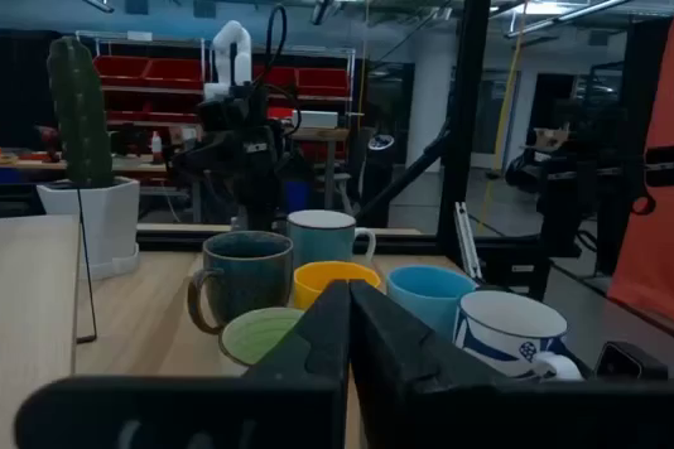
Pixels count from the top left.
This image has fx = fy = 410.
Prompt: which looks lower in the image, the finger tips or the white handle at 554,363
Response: The white handle at 554,363

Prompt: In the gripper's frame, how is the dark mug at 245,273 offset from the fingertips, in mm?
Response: left: 84, then down: 125, then forward: 278

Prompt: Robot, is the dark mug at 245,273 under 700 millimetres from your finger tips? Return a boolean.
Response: True

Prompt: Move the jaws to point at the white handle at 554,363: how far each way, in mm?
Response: right: 157, then down: 130

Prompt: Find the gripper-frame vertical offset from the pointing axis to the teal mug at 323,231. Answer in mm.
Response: down: 128

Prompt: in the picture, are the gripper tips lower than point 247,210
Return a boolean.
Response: True

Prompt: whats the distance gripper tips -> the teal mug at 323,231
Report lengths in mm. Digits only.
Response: 429

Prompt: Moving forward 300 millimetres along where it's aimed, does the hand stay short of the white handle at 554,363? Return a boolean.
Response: False

